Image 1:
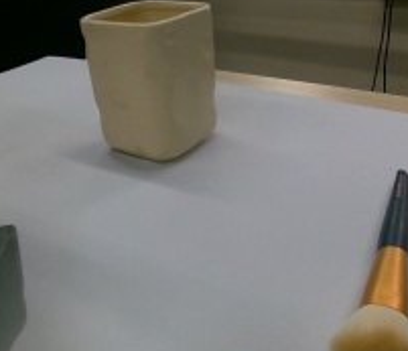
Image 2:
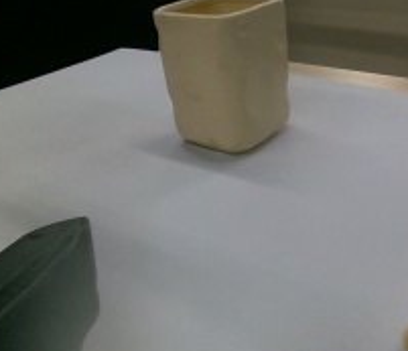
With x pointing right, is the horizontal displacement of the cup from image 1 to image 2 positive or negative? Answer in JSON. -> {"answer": "positive"}
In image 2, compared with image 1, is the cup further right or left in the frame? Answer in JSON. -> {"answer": "right"}
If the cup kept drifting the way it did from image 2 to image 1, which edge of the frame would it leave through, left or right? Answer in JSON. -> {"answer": "left"}
